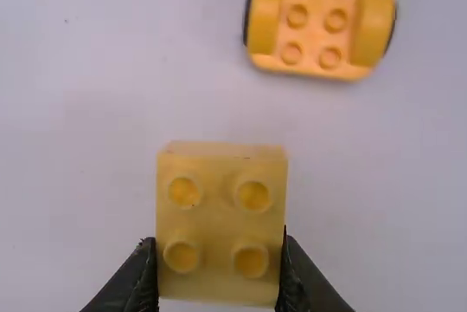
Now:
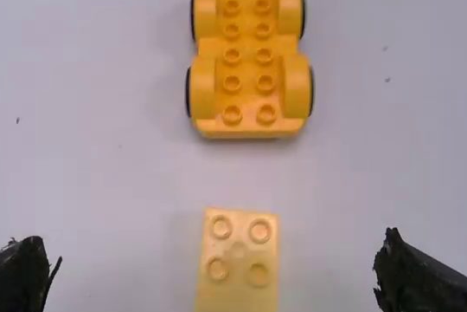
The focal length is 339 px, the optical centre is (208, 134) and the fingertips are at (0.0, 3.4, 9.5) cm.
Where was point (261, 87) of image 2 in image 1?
[331, 24]
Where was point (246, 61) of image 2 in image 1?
out of view
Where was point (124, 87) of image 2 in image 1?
out of view
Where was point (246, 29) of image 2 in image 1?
out of view
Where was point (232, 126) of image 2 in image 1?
[290, 65]
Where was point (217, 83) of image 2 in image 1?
[281, 12]
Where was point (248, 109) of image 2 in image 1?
[311, 48]
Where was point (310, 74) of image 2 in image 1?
[393, 13]
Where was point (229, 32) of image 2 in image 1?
out of view
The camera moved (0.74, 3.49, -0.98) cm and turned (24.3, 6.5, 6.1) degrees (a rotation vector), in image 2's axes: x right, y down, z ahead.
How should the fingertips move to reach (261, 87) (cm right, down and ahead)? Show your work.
Match in image 1: (331, 24)
Lens distortion: small
With the camera's turn undone = (331, 24) rotated by (-24.3, -6.5, -6.1) degrees = (280, 163)
Shift in y = 163 - 87 = 76 px
Pixels from centre = 163 - 134 = 29 px
Depth = (focal length * move down - pixels from centre * move ahead) / shift = (339 * 3.49 - 29 * (-0.98)) / 76 = (1183.11 - (-28.42)) / 76 = 1211.53 / 76 = 15.9 cm
Right of the camera = (x - centre x) * depth / focal length = (261 - 208) * 15.9 / 339 = 2.5 cm
Down from the camera = (y - centre y) * depth / focal length = (87 - 134) * 15.9 / 339 = -2.2 cm
Offset = (right, down, depth) - fingertips = (2.5, -2.2, 15.9) - (0.0, 3.4, 9.5) = (2.5, -5.6, 6.4) cm
If I closed now, would that point be between the fingertips? no
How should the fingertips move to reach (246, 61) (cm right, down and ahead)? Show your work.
Match in image 1: out of view, so can't triangulate
Depth ~ 17.1 cm
Right of the camera = (x - centre x) * depth / focal length = (246 - 208) * 17.1 / 339 = 1.9 cm
Down from the camera = (y - centre y) * depth / focal length = (61 - 134) * 17.1 / 339 = -3.7 cm
Offset = (right, down, depth) - fingertips = (1.9, -3.7, 17.1) - (0.0, 3.4, 9.5) = (1.9, -7.1, 7.6) cm
If I closed now, would that point be between the fingertips? no
